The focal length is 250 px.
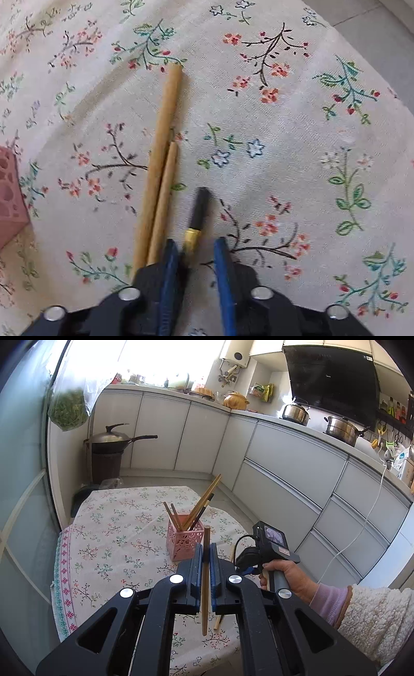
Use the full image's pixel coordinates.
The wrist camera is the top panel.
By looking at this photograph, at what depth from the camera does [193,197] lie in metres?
0.13

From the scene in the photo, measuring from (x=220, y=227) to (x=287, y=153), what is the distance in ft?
0.17

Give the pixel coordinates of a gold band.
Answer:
[191, 239]

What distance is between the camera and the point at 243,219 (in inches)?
4.77

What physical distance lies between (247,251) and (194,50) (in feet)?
0.40

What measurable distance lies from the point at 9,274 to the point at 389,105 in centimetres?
29.8

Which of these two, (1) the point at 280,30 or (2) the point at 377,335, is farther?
(1) the point at 280,30

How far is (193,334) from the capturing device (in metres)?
0.11

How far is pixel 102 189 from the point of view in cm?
13.6

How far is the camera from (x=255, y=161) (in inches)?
4.92

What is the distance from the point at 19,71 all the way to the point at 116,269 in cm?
20.3

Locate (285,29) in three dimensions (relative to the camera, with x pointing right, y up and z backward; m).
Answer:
(0.050, 0.089, -0.135)

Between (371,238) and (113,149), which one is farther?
(113,149)

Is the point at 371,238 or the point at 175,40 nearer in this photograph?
the point at 371,238

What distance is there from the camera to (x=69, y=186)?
0.459 feet

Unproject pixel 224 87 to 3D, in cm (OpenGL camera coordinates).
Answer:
(1.0, 4.5, -13.4)

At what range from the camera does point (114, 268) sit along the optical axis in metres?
0.13

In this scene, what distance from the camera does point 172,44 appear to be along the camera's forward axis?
145mm
